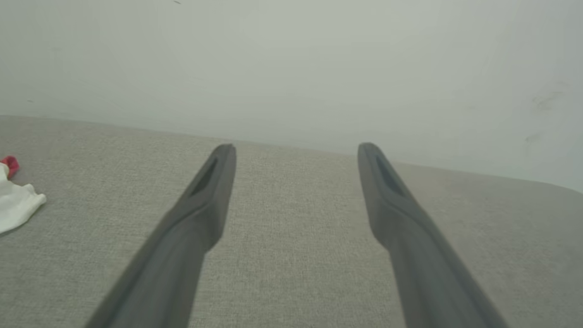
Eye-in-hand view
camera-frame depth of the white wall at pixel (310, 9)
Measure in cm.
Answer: The depth is 53.9 cm.
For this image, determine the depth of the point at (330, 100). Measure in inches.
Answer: The camera is 25.1 in from the point at (330, 100).
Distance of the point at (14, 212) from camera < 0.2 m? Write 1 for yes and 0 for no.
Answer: 0
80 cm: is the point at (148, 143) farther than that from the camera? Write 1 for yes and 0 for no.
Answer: 0
